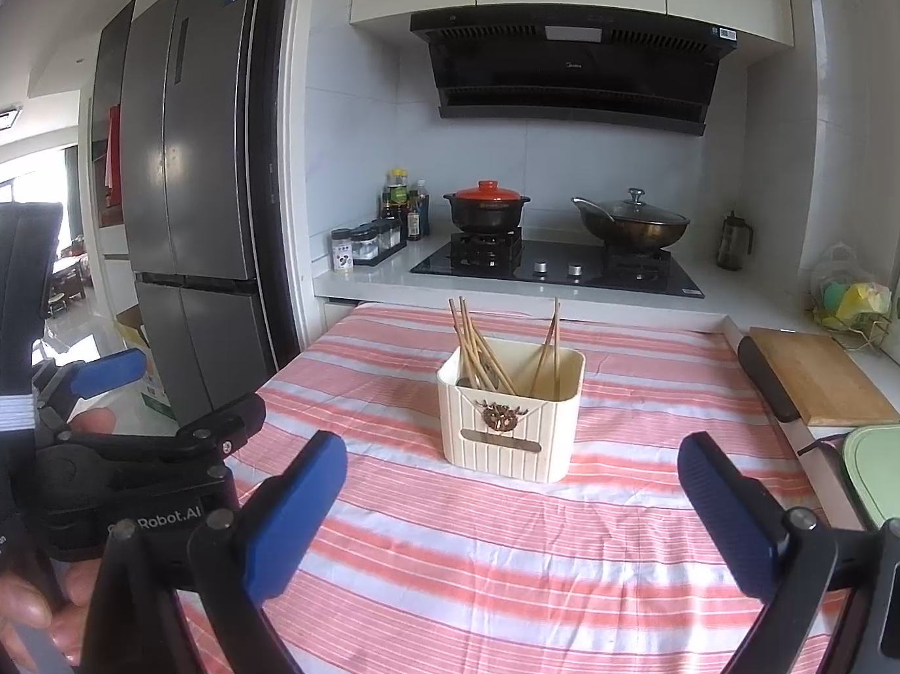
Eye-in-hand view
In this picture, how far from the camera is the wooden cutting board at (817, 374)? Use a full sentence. Looking through the camera, the wooden cutting board at (817, 374) is about 53.0 cm away.
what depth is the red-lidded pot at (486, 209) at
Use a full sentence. Relative to the camera, the red-lidded pot at (486, 209) sits at a depth of 106.7 cm.
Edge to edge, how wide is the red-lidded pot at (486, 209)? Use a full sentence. Width-wise, the red-lidded pot at (486, 209) comes in at 20.0 cm.
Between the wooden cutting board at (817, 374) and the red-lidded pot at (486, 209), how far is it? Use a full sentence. The Euclidean distance from the red-lidded pot at (486, 209) to the wooden cutting board at (817, 374) measures 88.4 cm.
